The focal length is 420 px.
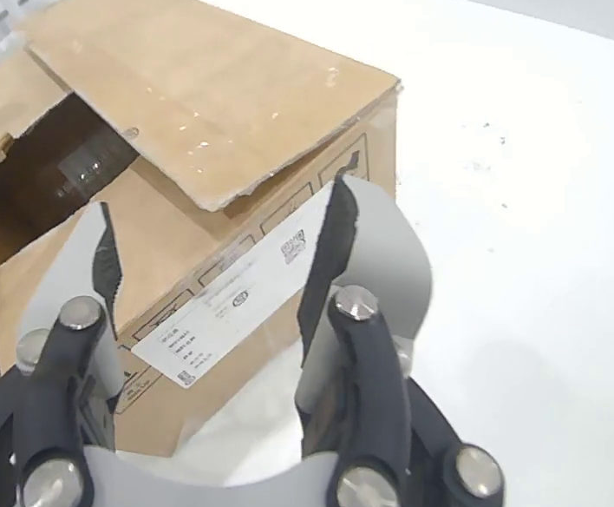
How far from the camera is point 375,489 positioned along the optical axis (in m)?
0.062

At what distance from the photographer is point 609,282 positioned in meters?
0.310

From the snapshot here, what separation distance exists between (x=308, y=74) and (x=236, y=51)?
0.172ft

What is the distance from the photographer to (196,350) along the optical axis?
0.728 feet

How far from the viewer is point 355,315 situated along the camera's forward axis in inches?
3.24

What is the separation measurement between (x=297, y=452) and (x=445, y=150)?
26.7 centimetres

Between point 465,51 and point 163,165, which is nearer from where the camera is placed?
point 163,165

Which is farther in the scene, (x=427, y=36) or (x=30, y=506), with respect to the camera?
(x=427, y=36)

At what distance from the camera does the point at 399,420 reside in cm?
7.1

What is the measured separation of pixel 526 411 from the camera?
0.928 ft

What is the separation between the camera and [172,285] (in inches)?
6.98

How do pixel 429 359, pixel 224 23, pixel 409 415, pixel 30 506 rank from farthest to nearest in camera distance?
pixel 429 359
pixel 224 23
pixel 409 415
pixel 30 506

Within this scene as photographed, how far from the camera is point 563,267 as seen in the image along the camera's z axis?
319 millimetres

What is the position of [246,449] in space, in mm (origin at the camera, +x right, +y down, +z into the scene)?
(-43, 134, 293)

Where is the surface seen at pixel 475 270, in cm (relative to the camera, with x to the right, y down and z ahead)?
(11.8, 1.2, 32.7)

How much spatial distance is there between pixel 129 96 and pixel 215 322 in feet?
0.452

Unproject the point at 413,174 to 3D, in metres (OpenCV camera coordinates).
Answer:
(0.087, -0.066, 0.370)

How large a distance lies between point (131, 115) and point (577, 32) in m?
0.430

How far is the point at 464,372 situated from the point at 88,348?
0.884 feet

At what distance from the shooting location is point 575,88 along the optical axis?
15.18 inches

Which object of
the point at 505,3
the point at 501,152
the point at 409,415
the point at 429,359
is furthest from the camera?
the point at 505,3

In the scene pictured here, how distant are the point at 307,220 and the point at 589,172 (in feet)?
0.839

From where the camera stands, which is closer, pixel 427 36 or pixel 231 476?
pixel 231 476
